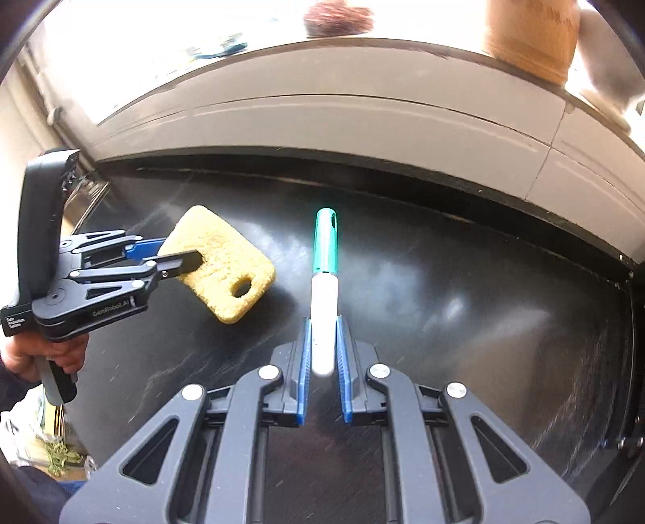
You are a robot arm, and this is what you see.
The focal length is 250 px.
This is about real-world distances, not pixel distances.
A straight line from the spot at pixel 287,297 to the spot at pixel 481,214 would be 20.8 centimeters long.
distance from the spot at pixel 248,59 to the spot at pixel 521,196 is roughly 30.3 centimeters
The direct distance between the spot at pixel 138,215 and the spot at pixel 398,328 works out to 42.8 centimeters.
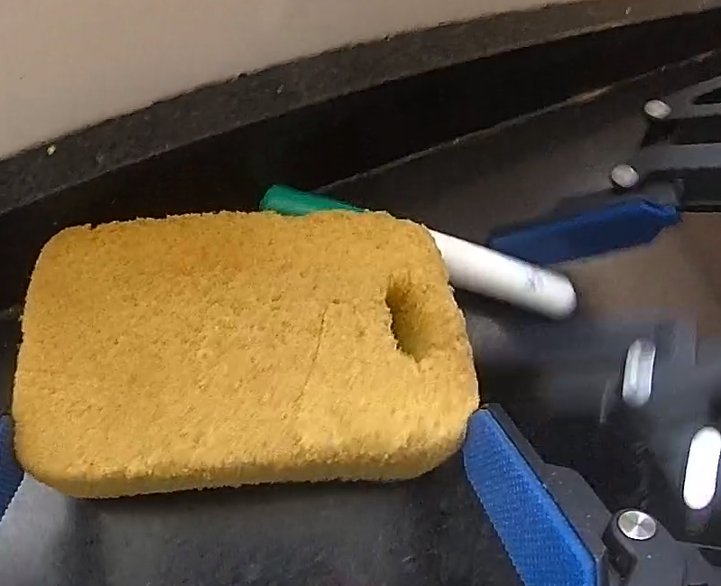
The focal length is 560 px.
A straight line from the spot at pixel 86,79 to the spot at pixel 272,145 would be 5.9 centimeters long.
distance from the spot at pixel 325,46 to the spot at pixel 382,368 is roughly 10.3 centimeters
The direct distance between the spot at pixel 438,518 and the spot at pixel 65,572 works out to 9.8 centimeters.
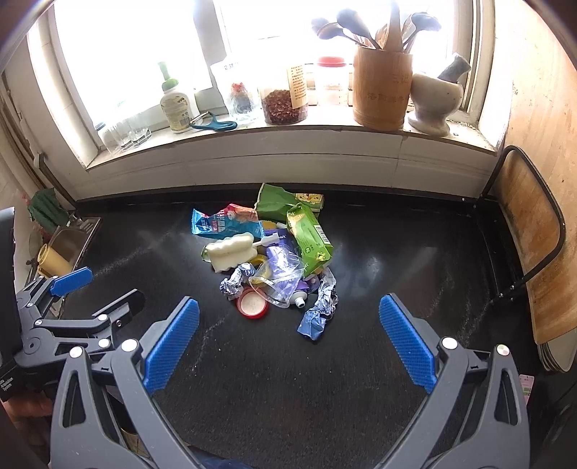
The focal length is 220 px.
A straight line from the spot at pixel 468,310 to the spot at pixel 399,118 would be 34.5 centimeters long.
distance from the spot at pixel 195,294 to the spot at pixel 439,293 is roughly 43.0 centimeters
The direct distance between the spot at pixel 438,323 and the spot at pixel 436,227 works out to 19.7 centimeters.
